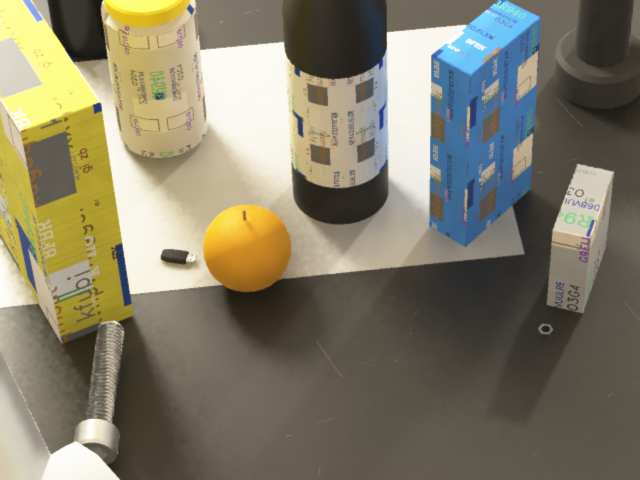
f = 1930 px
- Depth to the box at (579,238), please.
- 4.5 ft, roughly.
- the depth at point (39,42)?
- Depth: 4.4 ft.
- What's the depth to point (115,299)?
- It's 4.7 ft away.
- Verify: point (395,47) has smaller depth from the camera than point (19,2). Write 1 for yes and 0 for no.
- 0
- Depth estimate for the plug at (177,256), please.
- 4.8 ft, roughly.
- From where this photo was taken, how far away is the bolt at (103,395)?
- About 4.5 ft.
